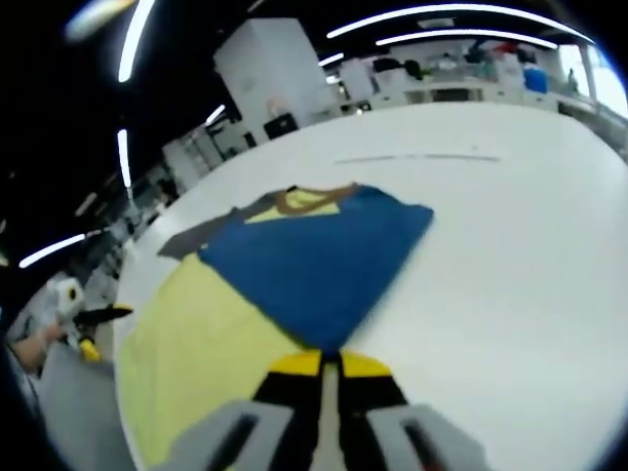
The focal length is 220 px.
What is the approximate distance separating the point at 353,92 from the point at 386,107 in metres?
0.414

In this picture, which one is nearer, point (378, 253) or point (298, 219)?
point (378, 253)

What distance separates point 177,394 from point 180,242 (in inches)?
16.17

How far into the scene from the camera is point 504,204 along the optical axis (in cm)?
14.8

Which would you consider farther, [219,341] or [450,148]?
[450,148]

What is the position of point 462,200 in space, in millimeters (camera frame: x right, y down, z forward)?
(150, -39, 180)

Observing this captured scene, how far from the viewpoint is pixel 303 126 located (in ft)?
8.301

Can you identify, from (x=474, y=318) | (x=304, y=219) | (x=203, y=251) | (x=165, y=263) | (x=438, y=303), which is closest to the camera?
(x=474, y=318)

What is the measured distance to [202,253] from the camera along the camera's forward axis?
0.311 metres

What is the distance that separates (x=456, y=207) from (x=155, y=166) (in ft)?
19.978

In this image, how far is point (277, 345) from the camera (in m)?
0.140

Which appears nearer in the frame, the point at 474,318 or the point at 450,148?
the point at 474,318

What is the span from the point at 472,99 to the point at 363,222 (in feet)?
10.597

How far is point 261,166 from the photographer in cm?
70.6

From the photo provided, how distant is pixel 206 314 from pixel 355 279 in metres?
0.162

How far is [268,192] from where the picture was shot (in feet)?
1.394

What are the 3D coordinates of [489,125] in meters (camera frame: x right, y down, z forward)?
(0.385, -0.259, 0.313)

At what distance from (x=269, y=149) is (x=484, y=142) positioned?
93.8 cm

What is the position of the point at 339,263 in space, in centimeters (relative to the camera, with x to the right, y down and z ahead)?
(2.1, 2.3, 17.4)

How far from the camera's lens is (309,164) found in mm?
469

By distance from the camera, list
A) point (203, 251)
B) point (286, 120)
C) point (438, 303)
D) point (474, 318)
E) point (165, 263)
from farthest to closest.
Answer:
1. point (286, 120)
2. point (165, 263)
3. point (203, 251)
4. point (438, 303)
5. point (474, 318)

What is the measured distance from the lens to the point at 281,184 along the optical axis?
0.437 metres

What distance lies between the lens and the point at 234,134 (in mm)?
4837
